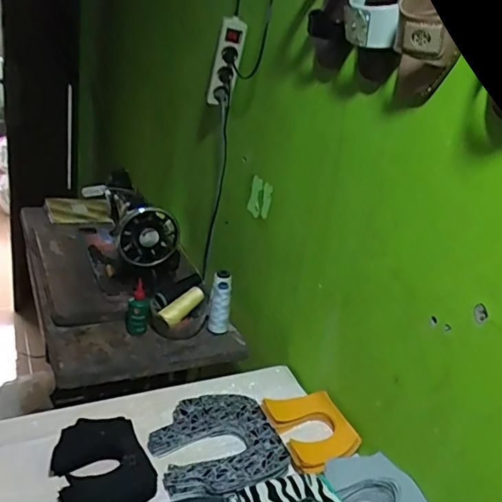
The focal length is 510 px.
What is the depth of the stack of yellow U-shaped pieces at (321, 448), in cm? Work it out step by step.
Endpoints: (274, 399), (316, 473)
Physical size ≈ 14.4 cm
Size in the image = √((316 - 274)² + (473 - 399)²) = 85 px
Distance from the camera = focal length · physical size / size in the image = 510 · 14.4 / 85 = 86.4 cm
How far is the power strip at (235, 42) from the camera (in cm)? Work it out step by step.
Endpoints: (236, 16), (216, 105)
Physical size ≈ 19.1 cm
Size in the image = √((236 - 216)² + (105 - 16)²) = 91 px
Distance from the camera = focal length · physical size / size in the image = 510 · 19.1 / 91 = 107.0 cm
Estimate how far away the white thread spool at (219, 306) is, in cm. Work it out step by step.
Endpoints: (223, 270), (217, 335)
Physical size ≈ 14.4 cm
Size in the image = √((223 - 217)² + (335 - 270)²) = 65 px
Distance from the camera = focal length · physical size / size in the image = 510 · 14.4 / 65 = 113.0 cm
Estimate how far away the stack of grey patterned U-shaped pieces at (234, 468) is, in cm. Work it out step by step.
Endpoints: (162, 481), (282, 440)
Physical size ≈ 19.7 cm
Size in the image = √((282 - 162)² + (481 - 440)²) = 127 px
Distance from the camera = focal length · physical size / size in the image = 510 · 19.7 / 127 = 79.1 cm
